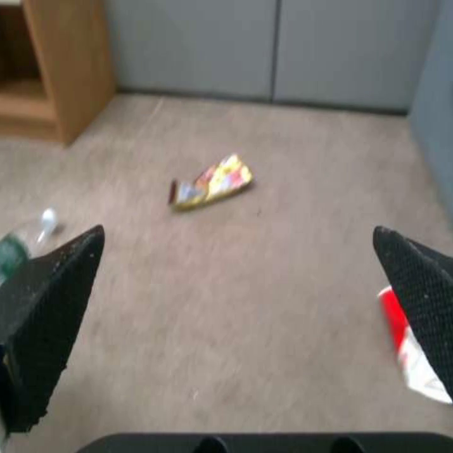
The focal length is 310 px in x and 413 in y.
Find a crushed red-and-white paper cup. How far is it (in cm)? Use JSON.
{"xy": [421, 379], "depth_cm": 43.5}
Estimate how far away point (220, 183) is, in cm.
75.9
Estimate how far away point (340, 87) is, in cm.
101.8
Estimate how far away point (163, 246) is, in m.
0.646
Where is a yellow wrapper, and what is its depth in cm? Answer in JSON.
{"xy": [227, 178], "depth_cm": 77.2}
